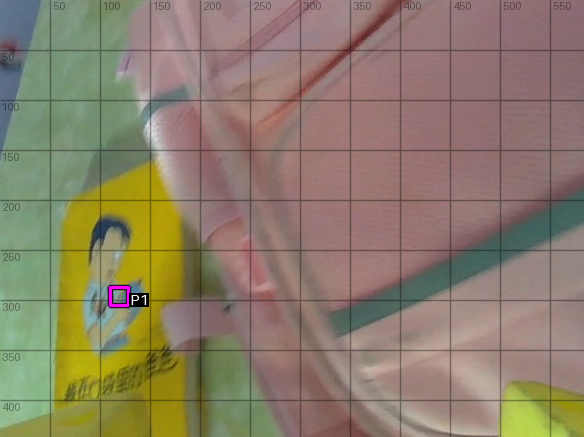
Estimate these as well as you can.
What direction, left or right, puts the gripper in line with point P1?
left
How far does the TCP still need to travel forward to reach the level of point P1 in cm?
approximately 21.3cm
